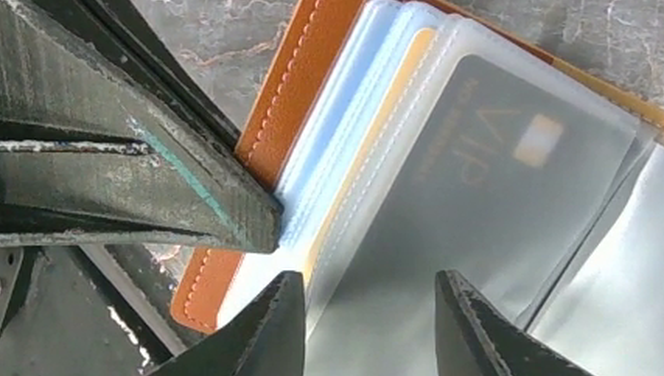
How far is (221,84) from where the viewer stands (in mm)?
267

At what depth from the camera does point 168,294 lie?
0.938ft

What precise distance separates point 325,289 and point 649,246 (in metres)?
0.073

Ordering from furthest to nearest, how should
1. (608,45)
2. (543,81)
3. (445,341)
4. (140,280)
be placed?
(140,280) → (608,45) → (543,81) → (445,341)

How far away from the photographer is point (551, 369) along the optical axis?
0.087m

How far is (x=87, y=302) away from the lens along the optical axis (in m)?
0.320

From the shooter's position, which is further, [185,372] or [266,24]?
[266,24]

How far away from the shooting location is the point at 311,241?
0.156m

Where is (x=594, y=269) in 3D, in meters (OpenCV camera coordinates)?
(0.061, 0.019, 0.151)

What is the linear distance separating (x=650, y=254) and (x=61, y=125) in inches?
5.31

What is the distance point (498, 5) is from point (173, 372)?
14.1cm

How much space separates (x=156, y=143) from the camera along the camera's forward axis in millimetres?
152

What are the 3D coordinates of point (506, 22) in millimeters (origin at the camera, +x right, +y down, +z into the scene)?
(49, -46, 185)

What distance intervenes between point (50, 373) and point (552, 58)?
281mm

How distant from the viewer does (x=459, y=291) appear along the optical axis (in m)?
0.122

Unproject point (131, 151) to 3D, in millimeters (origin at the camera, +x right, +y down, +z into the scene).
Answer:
(-44, -8, 154)

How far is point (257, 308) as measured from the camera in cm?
11.6

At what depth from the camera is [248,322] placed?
0.108m

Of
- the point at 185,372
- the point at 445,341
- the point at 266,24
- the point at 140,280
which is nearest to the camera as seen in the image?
the point at 185,372

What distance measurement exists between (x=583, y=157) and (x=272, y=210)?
0.232ft

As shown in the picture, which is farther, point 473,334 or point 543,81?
point 543,81

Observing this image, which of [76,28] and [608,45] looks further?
[608,45]

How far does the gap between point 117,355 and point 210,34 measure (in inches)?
5.71
